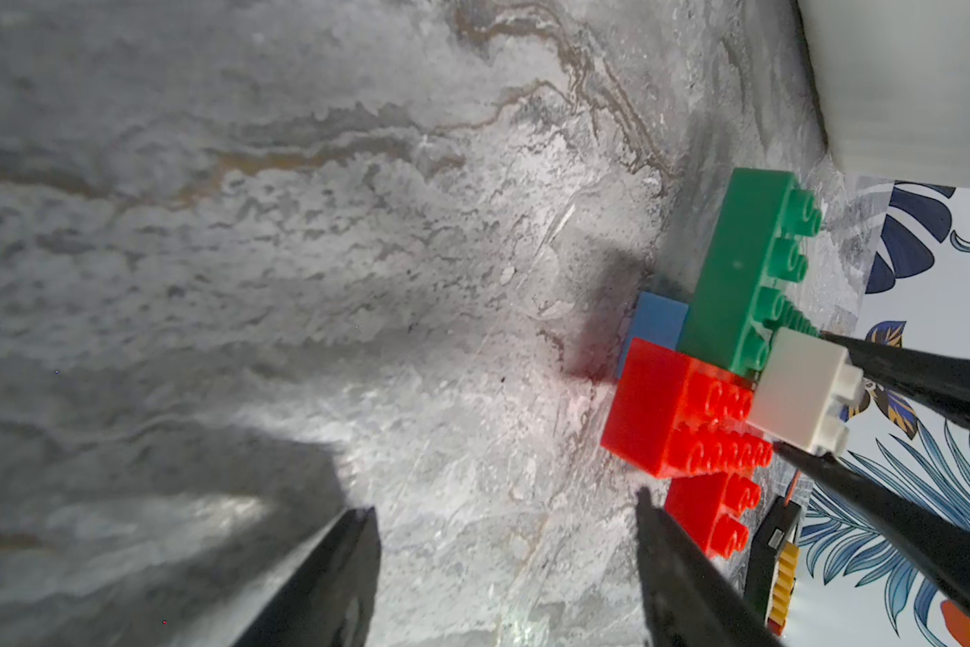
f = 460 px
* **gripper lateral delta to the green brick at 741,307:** right 7.5cm
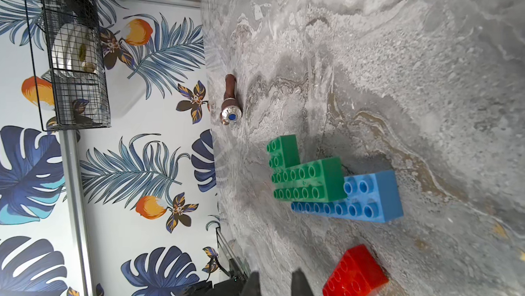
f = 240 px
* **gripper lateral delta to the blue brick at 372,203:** right 6.3cm
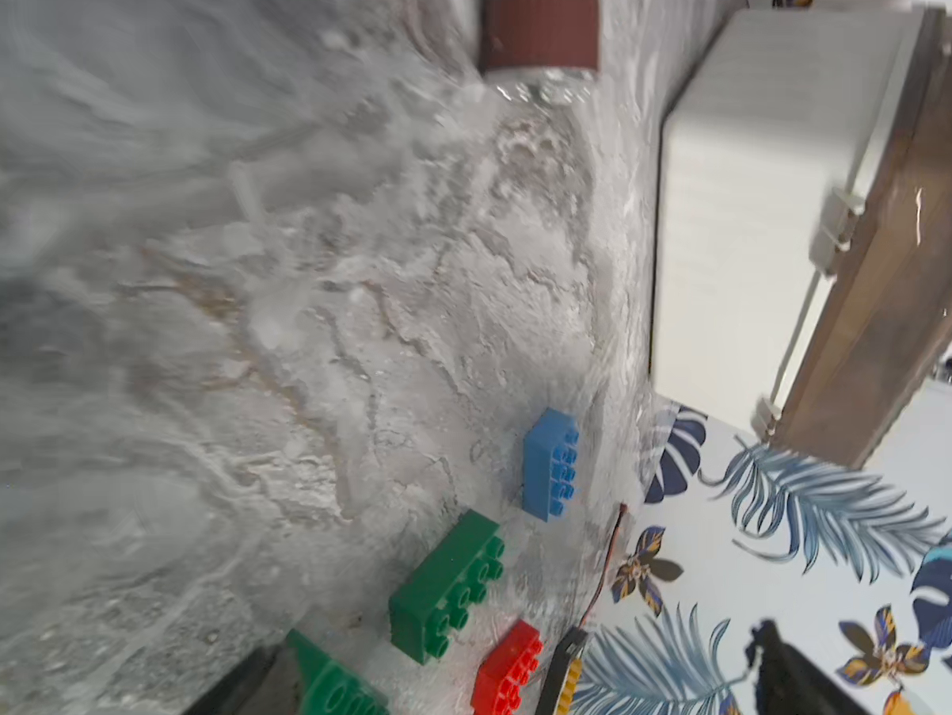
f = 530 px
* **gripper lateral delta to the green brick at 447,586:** left 3.7cm
